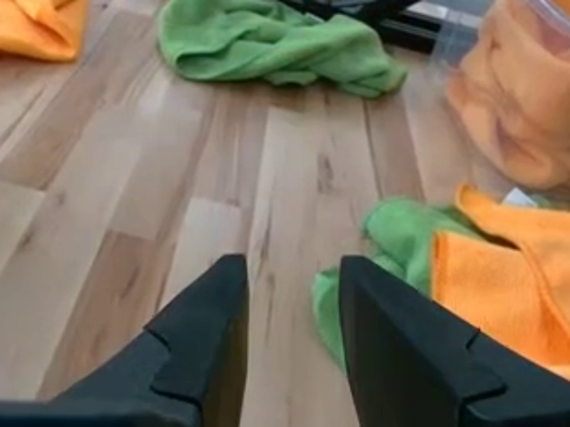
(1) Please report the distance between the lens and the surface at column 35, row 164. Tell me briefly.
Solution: The camera is separated from the surface at column 35, row 164 by 0.384 metres.
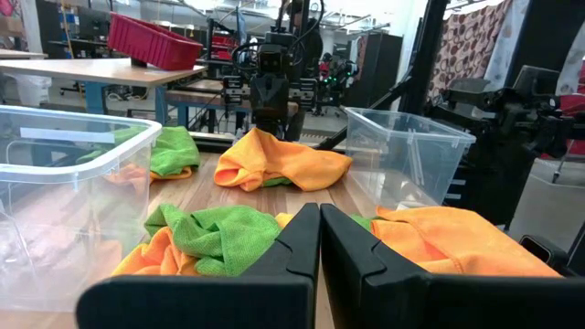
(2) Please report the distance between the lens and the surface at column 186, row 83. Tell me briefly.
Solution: The camera is separated from the surface at column 186, row 83 by 2.087 metres.
